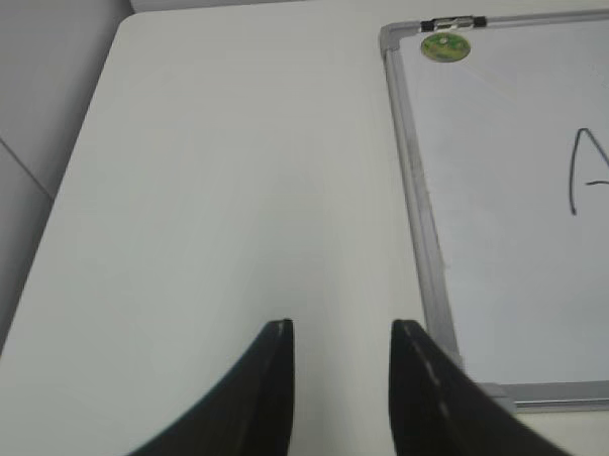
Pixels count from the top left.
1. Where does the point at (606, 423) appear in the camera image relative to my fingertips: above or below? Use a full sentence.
The point at (606, 423) appears below the fingertips in the camera image.
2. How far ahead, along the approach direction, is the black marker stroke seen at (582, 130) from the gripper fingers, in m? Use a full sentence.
The gripper's remaining advance to be level with the black marker stroke seen at (582, 130) is 0.379m.
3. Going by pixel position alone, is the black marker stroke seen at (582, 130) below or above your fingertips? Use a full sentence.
The black marker stroke seen at (582, 130) appears above the fingertips in the 2D image.
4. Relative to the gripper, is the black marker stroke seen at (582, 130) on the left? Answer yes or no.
no
